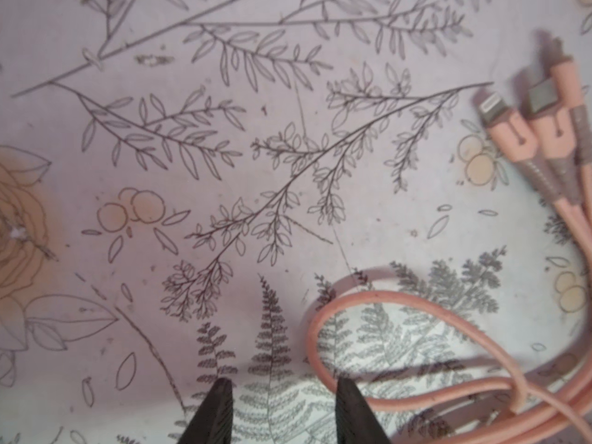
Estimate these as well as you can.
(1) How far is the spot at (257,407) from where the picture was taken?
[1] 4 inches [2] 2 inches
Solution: 1
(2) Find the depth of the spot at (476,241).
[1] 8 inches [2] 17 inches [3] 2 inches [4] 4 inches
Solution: 4
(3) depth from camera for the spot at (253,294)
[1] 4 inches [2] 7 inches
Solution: 1
